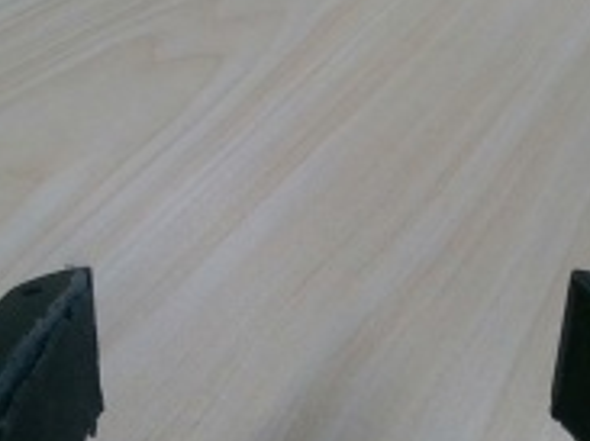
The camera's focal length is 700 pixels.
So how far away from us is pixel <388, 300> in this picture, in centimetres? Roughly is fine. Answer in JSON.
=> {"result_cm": 19}
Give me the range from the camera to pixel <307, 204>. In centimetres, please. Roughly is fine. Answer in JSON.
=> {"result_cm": 21}
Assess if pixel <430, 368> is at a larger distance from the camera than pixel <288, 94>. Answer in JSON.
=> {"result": false}
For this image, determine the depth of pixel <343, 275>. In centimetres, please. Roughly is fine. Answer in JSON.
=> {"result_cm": 19}
